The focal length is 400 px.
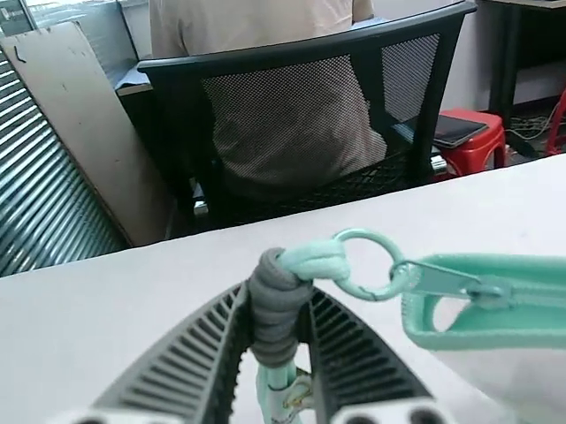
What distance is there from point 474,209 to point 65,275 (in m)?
0.511

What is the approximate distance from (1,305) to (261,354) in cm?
52.3

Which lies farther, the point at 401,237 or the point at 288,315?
the point at 401,237

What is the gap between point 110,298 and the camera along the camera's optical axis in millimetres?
461

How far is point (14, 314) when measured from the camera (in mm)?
484

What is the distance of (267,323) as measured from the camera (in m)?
0.123

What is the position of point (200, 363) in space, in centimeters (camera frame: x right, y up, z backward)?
(-1.9, -3.4, -9.3)

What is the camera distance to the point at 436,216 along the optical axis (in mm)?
440

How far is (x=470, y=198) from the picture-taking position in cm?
45.4

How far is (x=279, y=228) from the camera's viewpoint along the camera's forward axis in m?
0.492

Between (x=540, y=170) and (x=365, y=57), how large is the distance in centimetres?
31.4

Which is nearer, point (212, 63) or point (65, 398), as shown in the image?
point (65, 398)

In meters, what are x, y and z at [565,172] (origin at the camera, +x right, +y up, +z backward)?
(0.320, 0.051, -0.453)

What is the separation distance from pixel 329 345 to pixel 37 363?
1.351 feet

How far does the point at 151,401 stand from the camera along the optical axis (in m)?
0.082

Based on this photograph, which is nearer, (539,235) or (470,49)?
(539,235)

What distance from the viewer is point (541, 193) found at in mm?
432

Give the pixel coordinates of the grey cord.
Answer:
(270, 329)

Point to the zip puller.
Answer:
[447, 281]
